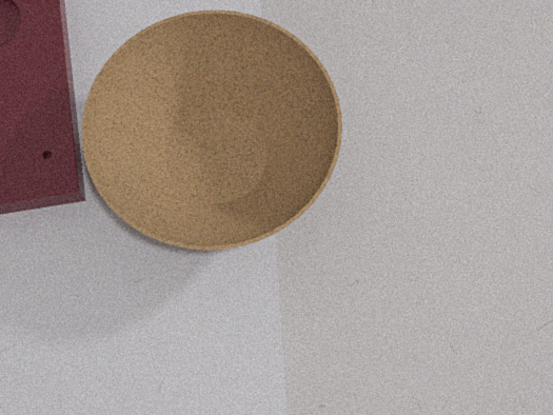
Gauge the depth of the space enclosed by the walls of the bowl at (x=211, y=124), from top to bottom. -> ~1.4 in
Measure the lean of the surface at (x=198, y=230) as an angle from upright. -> ~43 deg
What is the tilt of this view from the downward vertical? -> ~18 deg
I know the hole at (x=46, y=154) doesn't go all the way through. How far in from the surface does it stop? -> ~0.2 in
